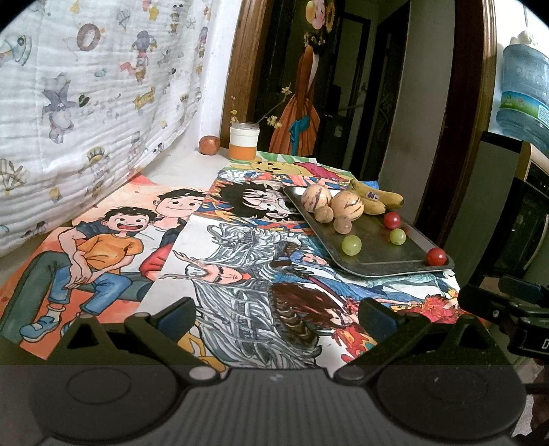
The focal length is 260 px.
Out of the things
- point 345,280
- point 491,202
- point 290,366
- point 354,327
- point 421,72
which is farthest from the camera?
point 421,72

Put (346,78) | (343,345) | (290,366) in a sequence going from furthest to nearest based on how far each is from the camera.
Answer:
(346,78), (343,345), (290,366)

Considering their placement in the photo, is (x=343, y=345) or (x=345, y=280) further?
(x=345, y=280)

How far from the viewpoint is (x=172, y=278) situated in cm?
22.4

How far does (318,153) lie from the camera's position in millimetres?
1697

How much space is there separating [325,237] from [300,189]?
0.21m

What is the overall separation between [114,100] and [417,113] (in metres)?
1.61

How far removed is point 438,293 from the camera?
0.878 feet

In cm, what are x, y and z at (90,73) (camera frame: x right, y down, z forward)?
(-21.4, -18.8, 18.4)

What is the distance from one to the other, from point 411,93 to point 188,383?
1.87m

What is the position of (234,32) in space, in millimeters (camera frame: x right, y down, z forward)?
(-135, -651, 603)

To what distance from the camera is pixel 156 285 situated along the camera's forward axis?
0.21 m

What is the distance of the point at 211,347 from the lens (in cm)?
15.5

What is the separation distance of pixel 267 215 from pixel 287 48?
94.3 centimetres

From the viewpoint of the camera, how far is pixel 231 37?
61.2cm

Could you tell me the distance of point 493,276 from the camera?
2.090 ft

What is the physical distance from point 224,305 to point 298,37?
1.24 m

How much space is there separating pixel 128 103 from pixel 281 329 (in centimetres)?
35.8

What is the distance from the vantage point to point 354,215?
399mm

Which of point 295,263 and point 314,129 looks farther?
point 314,129

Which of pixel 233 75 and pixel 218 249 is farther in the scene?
pixel 233 75

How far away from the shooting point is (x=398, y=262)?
1.068ft

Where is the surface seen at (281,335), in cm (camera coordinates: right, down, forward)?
(0.3, 7.0, 17.5)
